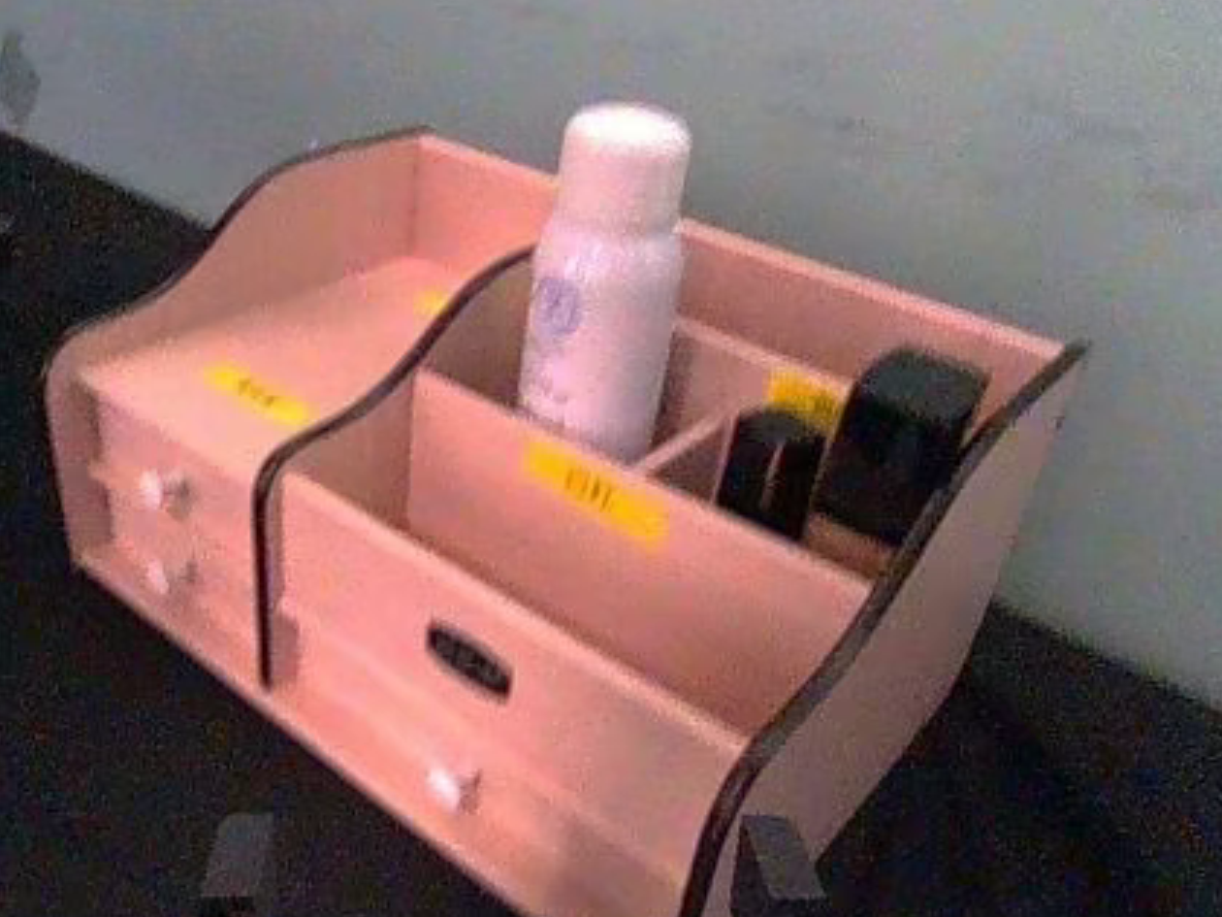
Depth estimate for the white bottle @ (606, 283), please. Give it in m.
Roughly 0.322m.
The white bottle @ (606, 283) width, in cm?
Around 4.0cm across.
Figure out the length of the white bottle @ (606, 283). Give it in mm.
Around 97mm long.
